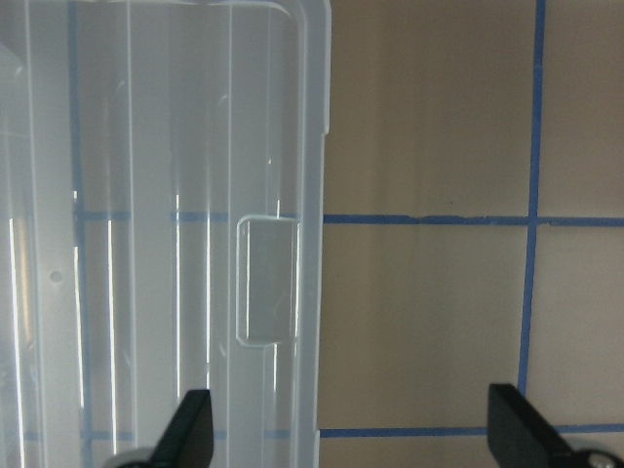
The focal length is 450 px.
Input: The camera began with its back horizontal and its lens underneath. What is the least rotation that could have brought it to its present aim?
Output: 7°
